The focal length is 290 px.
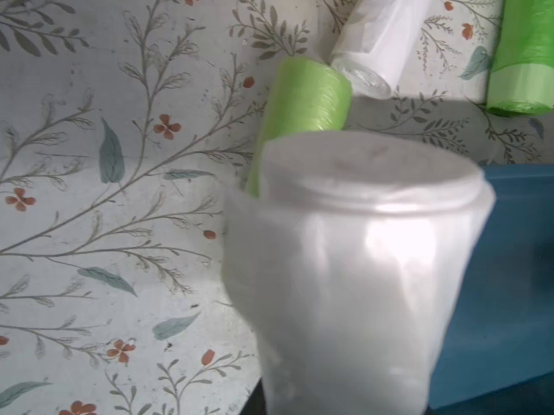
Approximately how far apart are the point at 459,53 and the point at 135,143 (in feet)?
0.791

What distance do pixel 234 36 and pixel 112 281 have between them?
0.163 m

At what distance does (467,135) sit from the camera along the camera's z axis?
0.728 ft

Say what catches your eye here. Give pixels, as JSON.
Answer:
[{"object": "roll", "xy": [349, 288]}]

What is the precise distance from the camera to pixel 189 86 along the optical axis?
0.643 feet

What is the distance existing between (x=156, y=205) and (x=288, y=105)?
0.105 m

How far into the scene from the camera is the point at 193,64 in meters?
0.195

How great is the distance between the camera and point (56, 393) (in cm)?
21.2

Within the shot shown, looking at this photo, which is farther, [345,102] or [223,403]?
[223,403]

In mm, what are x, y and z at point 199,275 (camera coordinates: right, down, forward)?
(-50, 44, 213)

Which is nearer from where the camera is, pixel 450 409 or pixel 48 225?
pixel 48 225

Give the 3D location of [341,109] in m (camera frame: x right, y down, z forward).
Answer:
(0.038, -0.053, 0.167)

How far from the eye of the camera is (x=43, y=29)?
185 millimetres

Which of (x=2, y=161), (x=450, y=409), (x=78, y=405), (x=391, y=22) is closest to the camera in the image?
(x=391, y=22)

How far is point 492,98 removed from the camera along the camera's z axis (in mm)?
206

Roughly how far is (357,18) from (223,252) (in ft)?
0.538

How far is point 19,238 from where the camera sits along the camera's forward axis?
0.198 meters

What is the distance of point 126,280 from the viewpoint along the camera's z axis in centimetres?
20.8
